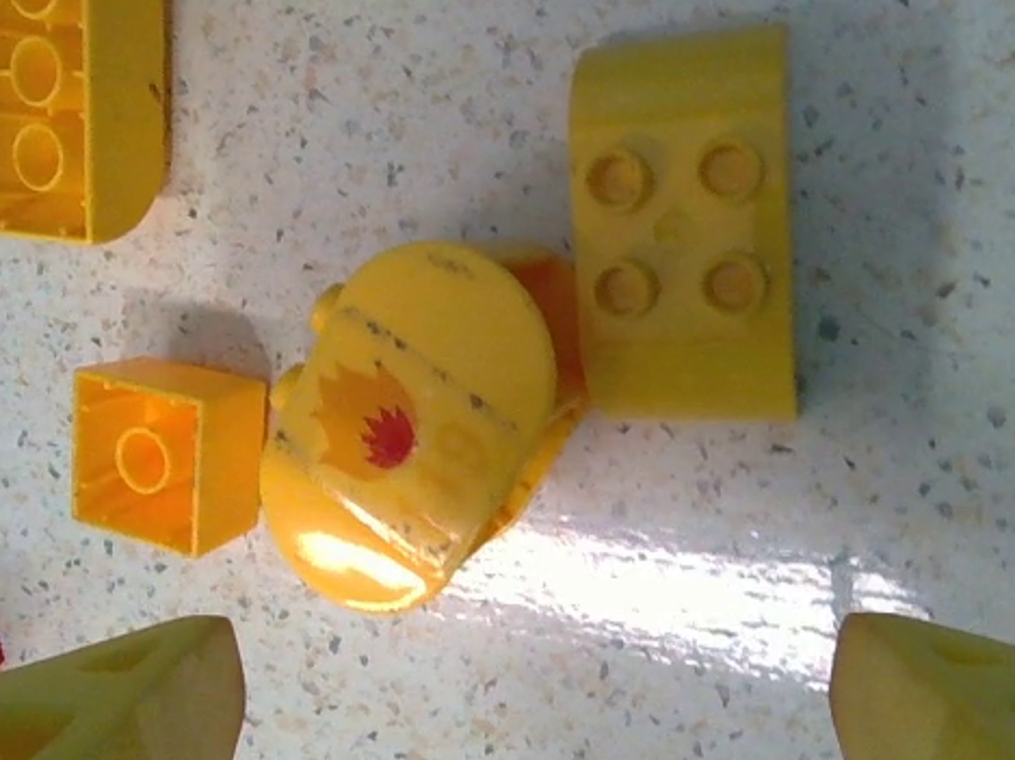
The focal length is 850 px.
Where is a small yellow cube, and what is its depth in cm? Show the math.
Pixel: (154, 453)
Edges: (157, 546), (173, 363)
Apparent span = √((173 − 157)² + (546 − 363)²) = 184 px
True span ≈ 3.6 cm
Distance from the camera = focal length × true span ÷ apparent span = 850 × 3.6 ÷ 184 = 16.6 cm
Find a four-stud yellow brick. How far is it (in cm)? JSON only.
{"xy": [687, 230], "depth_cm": 12.1}
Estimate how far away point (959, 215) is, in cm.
12.7
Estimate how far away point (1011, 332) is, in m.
0.127
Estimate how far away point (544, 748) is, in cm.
16.3
